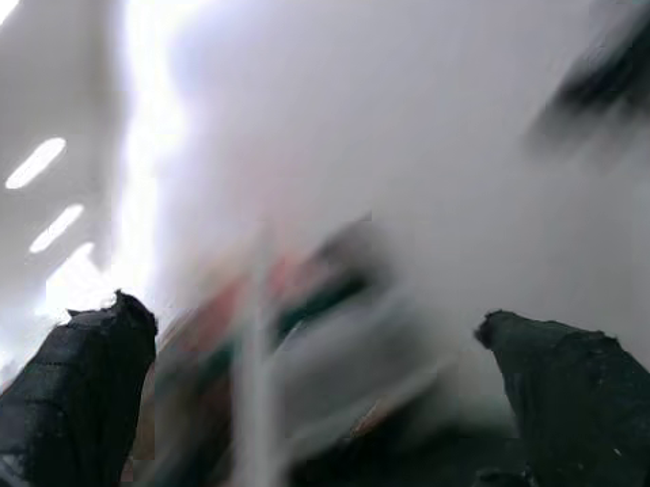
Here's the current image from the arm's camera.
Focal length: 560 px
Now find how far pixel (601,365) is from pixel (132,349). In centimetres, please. 7.1 centimetres
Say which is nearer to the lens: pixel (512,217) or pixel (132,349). pixel (132,349)
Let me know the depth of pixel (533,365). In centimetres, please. 9.1 centimetres
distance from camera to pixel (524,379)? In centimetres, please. 9.4 centimetres
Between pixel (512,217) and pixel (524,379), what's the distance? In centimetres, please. 73.8 centimetres
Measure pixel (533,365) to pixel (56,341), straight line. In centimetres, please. 7.3 centimetres
